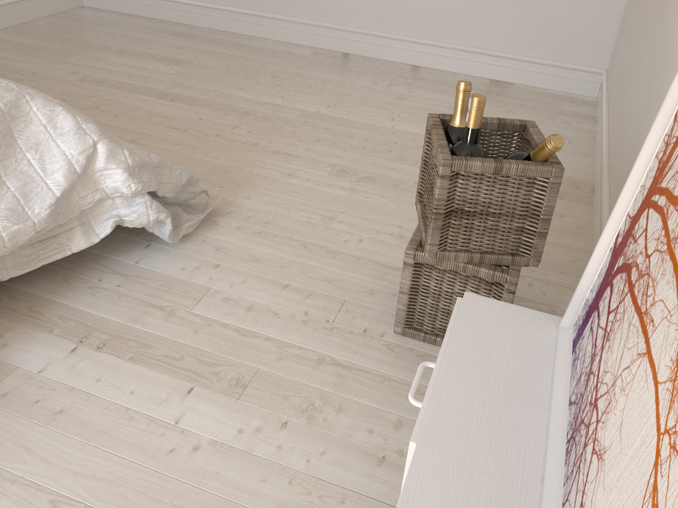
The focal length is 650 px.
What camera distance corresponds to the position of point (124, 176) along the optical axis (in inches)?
68.6

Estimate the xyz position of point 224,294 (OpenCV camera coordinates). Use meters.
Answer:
(-0.32, 0.11, 1.82)

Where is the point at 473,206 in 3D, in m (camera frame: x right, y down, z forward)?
(0.31, -0.11, 1.48)

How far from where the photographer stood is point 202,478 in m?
1.35

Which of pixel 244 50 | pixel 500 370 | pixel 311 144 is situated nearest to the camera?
pixel 500 370

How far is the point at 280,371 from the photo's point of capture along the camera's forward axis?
1601mm

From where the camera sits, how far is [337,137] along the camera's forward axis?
2.74 meters

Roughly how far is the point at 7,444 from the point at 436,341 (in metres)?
0.99

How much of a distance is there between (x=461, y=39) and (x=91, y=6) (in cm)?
248

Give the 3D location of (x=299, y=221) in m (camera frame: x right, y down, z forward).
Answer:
(-0.13, -0.11, 2.16)

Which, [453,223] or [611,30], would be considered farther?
[611,30]

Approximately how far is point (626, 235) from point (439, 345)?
89 cm

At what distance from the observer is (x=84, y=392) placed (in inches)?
59.3

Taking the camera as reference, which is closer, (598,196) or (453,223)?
(453,223)

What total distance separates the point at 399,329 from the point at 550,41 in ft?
7.51

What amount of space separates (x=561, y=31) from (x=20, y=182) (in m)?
2.76

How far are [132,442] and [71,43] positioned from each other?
9.32ft

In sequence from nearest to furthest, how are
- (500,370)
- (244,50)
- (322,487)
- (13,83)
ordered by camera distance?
1. (500,370)
2. (322,487)
3. (13,83)
4. (244,50)

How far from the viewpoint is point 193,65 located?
337 cm

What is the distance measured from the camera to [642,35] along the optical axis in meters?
2.21

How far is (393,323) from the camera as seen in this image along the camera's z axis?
69.9 inches

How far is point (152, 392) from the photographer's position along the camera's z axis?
4.99 ft

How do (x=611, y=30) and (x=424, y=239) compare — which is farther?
(x=611, y=30)
